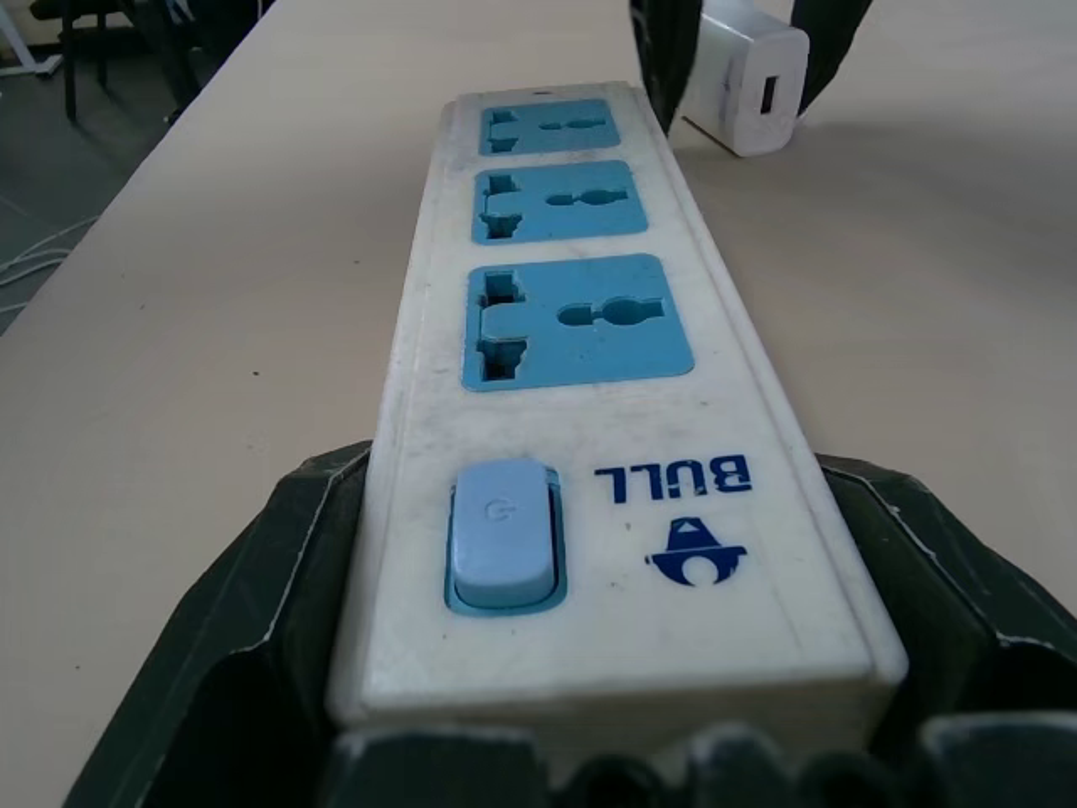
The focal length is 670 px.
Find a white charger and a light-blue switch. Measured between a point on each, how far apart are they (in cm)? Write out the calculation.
White charger: pixel (746, 85), depth: about 20.4 cm
Light-blue switch: pixel (502, 556), depth: about 6.6 cm
Offset across the image: about 13.4 cm
Depth offset = 20.4 - 6.6 = 13.8 cm
Total distance = sqrt(offset across the image^2 + depth offset^2) = sqrt(13.4^2 + 13.8^2) = 19.2 cm
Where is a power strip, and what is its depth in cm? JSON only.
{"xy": [608, 563], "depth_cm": 6.8}
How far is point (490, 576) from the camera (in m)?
0.065
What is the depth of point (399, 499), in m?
0.075
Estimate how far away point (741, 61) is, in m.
0.201
